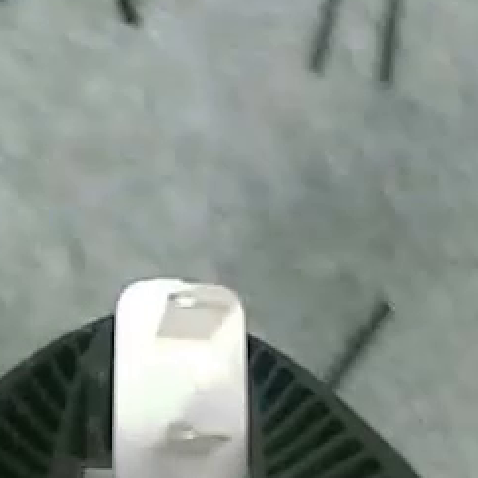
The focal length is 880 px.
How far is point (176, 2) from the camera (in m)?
0.293
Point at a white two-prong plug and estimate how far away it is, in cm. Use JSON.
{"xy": [176, 421], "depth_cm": 11.7}
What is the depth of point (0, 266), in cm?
28.4
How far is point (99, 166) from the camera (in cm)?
29.1
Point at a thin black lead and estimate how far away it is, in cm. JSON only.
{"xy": [362, 339], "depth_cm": 33.5}
